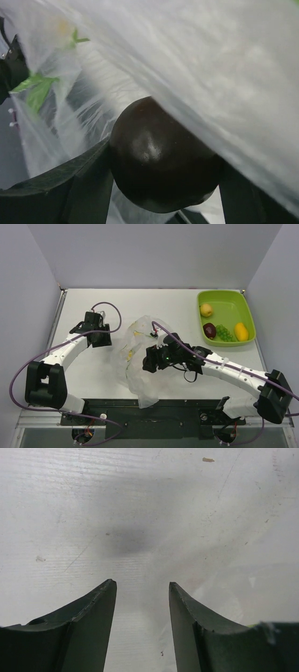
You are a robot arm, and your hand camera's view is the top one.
Width of the dark round fruit seen at (159, 151) greater than 10 centimeters? Yes or no? -> no
At what distance from the camera does the dark round fruit seen at (159, 151) appear in cm? Number only. -> 11.1
